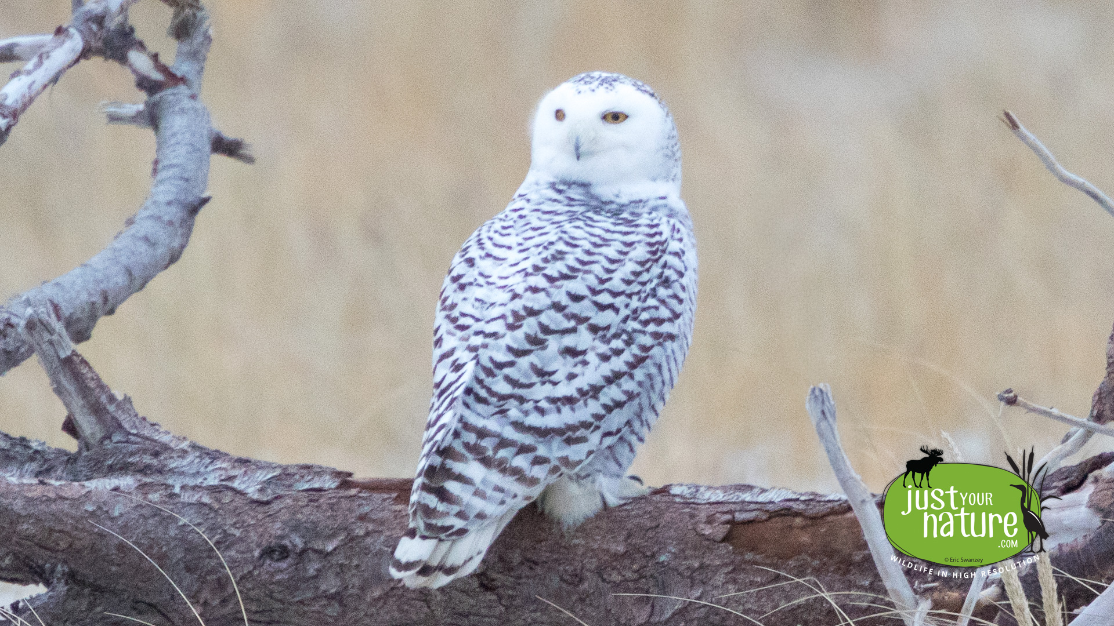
From the viewpoint of this photo, the point at (117, 410) is 1.9 m away.
Looking at the weathered gray branch seen at (861, 501) and the point at (320, 514), what sits nearer the lens is the weathered gray branch seen at (861, 501).
The actual distance between the point at (117, 410) and the point at (320, 514) is close to 0.3 m.
From where the picture was taken, the point at (647, 384) is about 1.8 m away.
